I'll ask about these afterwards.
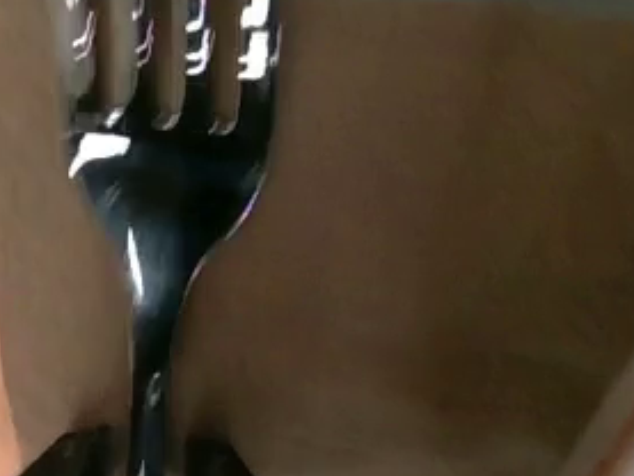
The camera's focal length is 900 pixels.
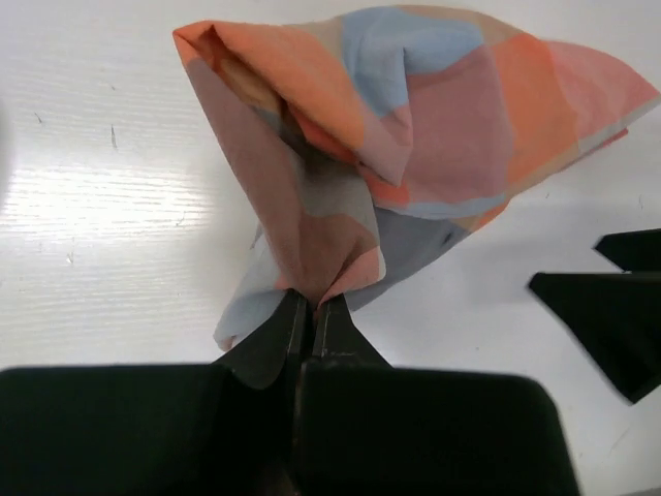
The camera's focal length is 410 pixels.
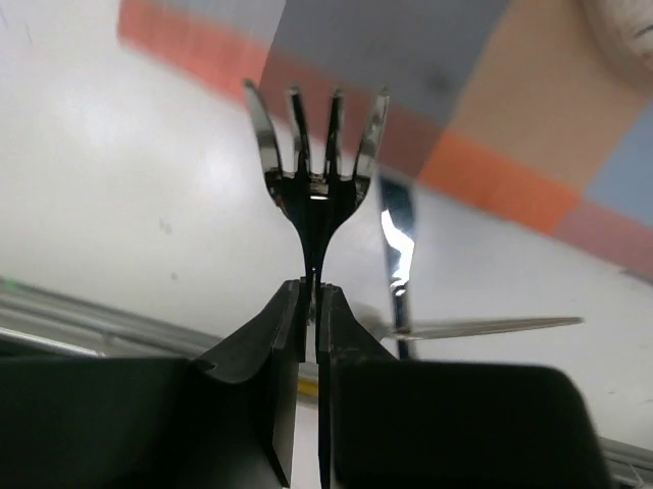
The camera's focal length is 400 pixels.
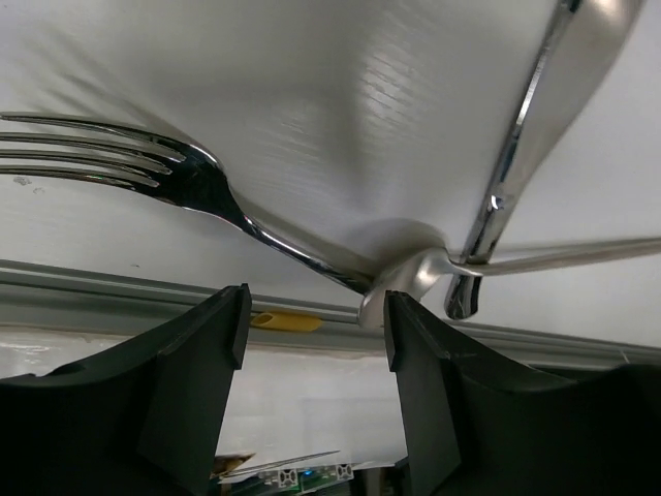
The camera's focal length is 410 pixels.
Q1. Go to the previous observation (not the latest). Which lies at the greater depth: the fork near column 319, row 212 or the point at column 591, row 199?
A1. The point at column 591, row 199

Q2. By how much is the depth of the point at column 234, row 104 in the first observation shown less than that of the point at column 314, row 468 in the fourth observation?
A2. 65.6 cm

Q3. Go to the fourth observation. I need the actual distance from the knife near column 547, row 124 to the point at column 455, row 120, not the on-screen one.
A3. 3.3 cm

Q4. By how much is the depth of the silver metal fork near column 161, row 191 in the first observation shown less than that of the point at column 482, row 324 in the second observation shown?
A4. 27.2 cm

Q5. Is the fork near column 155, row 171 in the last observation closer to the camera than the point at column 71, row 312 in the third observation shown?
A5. Yes

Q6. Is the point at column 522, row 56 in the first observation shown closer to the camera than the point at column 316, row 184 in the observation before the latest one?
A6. Yes

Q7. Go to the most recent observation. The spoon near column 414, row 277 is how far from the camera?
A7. 17.8 cm

